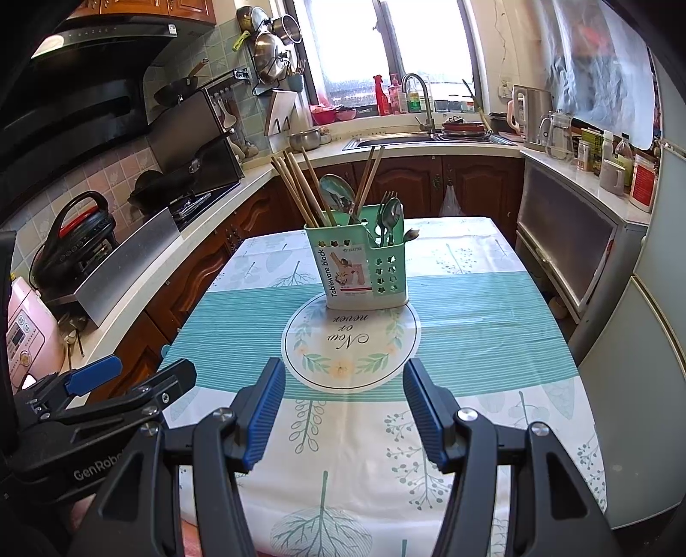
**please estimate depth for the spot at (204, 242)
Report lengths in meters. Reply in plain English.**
From where the picture was taken, the spot at (204, 242) is about 0.700 meters away.

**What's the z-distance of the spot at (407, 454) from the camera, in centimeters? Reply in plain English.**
From where the picture was taken, the spot at (407, 454) is about 22.9 centimeters away.

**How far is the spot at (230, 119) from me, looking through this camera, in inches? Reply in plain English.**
The spot at (230, 119) is at a depth of 39.5 inches.

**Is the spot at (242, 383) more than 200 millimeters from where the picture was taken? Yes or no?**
Yes.

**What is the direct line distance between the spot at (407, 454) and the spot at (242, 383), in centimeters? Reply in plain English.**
Going straight from the spot at (407, 454) to the spot at (242, 383) covers 23.8 centimeters.

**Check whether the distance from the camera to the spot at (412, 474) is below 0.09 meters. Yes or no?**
No.

